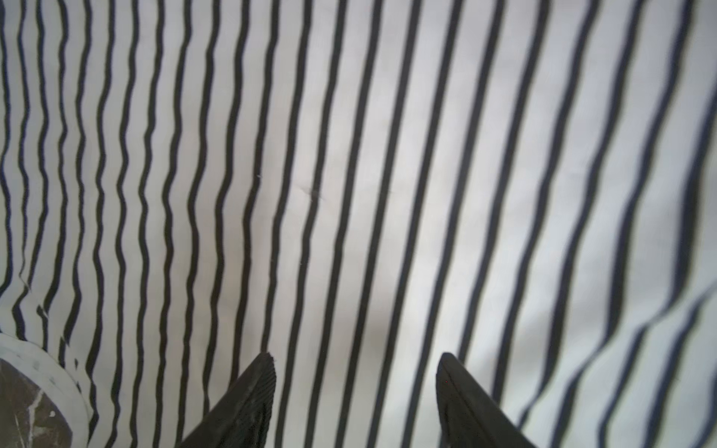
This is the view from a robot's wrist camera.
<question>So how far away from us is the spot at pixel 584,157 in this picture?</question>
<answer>Close to 11.3 centimeters.</answer>
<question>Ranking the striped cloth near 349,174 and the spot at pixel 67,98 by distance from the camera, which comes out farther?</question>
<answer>The spot at pixel 67,98 is further.</answer>
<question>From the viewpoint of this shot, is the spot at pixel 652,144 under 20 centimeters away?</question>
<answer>yes</answer>
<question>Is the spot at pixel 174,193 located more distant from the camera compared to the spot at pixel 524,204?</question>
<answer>yes</answer>
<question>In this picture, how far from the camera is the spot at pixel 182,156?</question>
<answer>15.3 centimeters.</answer>
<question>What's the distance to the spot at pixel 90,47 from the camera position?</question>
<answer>I'd estimate 16.0 centimeters.</answer>
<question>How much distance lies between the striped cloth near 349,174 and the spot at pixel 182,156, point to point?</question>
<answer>That's roughly 10.5 centimeters.</answer>
